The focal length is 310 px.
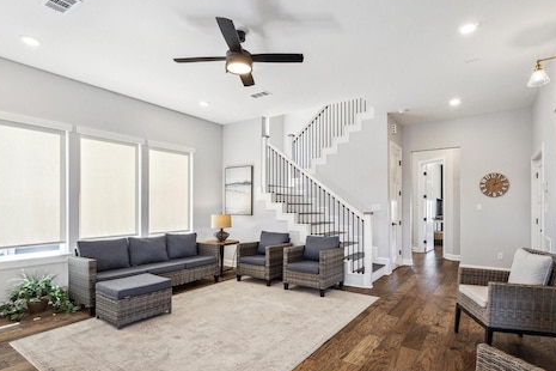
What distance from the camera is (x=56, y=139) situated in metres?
4.51

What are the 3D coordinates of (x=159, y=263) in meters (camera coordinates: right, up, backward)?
(-1.76, -1.19, -4.71)

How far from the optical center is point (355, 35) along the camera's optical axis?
132 inches

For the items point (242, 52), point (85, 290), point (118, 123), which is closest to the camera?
point (242, 52)

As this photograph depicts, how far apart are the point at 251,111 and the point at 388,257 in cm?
382

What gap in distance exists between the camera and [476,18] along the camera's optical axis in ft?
9.80

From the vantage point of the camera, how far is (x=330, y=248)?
15.5ft

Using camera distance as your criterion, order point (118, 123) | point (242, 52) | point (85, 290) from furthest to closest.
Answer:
1. point (118, 123)
2. point (85, 290)
3. point (242, 52)

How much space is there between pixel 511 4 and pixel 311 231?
13.3 feet

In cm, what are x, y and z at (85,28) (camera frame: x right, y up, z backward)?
(-194, 158, -337)

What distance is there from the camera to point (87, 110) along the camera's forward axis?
4865 mm

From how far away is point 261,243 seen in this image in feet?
18.1

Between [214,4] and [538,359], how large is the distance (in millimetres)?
4107

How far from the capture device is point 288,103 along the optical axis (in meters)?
5.74

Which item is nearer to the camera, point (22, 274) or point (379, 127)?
point (22, 274)

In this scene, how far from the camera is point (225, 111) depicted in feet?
20.4

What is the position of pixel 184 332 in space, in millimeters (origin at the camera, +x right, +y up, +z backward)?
(-933, -1485, -3110)

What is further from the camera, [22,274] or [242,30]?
[22,274]

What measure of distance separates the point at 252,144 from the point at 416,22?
415 centimetres

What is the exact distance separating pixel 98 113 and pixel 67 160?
2.92ft

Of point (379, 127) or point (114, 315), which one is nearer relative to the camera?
point (114, 315)

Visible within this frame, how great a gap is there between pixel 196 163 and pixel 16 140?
2912 mm

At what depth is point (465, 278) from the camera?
3043mm
